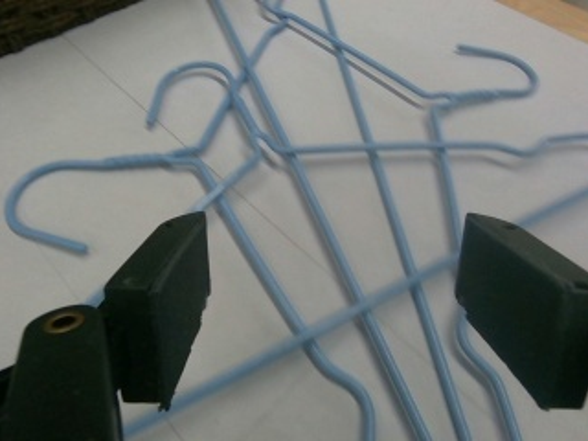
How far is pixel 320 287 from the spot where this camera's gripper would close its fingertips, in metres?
0.08

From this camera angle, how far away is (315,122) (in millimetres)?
249

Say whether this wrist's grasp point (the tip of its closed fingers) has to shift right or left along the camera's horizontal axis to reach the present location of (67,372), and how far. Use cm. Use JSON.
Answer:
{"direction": "left", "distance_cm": 4.1}

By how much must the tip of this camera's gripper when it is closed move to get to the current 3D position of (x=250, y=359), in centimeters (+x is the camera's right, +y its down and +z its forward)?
(-2.8, 5.2, 5.7)

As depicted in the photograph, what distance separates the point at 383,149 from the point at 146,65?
17.1 cm

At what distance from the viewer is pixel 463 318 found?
0.18 m

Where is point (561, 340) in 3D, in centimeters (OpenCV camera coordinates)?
(4.7, 2.1, 6.9)

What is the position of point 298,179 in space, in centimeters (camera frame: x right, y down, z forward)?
(0.3, -2.3, 22.2)

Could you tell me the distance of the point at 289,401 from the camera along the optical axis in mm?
160

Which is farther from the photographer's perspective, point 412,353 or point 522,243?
point 412,353

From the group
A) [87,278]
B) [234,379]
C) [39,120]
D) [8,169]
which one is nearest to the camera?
[234,379]

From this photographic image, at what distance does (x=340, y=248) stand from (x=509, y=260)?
0.397ft

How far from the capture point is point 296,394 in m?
0.16

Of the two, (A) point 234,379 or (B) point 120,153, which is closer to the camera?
(A) point 234,379

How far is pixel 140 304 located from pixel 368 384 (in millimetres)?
125

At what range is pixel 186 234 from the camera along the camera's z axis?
0.287ft

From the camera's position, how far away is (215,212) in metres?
0.21

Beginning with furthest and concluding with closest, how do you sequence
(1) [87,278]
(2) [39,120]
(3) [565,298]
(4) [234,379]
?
(2) [39,120], (1) [87,278], (4) [234,379], (3) [565,298]

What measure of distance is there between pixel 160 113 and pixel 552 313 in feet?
0.77

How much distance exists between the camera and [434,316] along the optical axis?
0.18 meters

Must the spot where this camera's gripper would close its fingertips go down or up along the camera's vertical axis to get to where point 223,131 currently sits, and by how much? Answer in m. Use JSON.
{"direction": "up", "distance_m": 0.060}

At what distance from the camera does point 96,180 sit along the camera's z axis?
21.7 centimetres

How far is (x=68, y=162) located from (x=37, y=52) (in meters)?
0.11

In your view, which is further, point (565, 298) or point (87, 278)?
point (87, 278)

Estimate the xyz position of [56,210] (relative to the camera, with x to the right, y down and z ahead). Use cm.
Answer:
(-12.2, -0.5, 20.5)

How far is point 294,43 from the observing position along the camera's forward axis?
294 millimetres

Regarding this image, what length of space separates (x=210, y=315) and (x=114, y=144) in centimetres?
12.2
